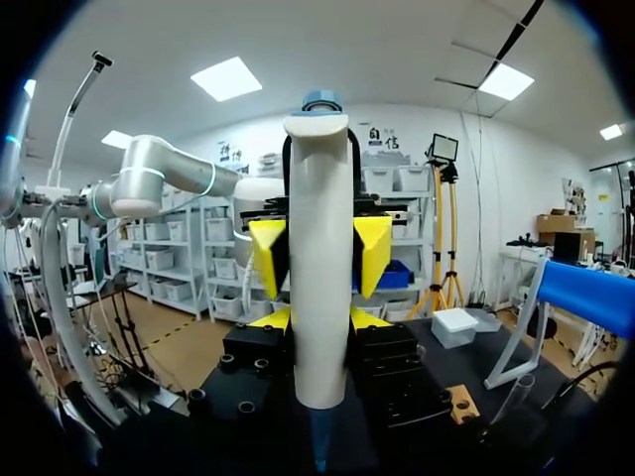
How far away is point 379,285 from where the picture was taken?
5.620 feet

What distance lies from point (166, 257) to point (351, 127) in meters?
3.095

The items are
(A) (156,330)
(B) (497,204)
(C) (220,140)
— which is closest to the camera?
(A) (156,330)

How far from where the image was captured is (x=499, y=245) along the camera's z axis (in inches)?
78.77

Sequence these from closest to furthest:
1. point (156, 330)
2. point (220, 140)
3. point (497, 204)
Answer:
point (156, 330) < point (497, 204) < point (220, 140)

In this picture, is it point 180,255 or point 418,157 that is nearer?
point 418,157

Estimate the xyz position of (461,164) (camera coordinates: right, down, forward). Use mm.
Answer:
(1733, -832, 2073)

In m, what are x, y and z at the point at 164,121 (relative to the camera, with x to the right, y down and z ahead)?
(-2.248, -1.570, 2.044)

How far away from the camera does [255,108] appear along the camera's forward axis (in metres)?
2.283

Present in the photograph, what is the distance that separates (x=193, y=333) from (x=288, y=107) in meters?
2.904

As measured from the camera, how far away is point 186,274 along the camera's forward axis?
2216 mm

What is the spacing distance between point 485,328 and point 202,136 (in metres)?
3.651

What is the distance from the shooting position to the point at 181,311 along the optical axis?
86.82 inches

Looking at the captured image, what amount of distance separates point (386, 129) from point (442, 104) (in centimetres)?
89.8

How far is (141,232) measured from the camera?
2.260 metres

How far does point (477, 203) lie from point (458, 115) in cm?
121.8

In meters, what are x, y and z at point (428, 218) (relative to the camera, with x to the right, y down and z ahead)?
(1.142, -0.137, 2.045)

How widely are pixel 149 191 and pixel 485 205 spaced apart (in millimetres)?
2985

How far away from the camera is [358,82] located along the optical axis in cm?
183.4

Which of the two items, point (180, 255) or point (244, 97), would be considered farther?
point (180, 255)

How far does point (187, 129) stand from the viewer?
2.453 metres

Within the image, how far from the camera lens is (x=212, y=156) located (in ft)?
8.515

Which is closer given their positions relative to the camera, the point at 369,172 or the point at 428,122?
the point at 369,172
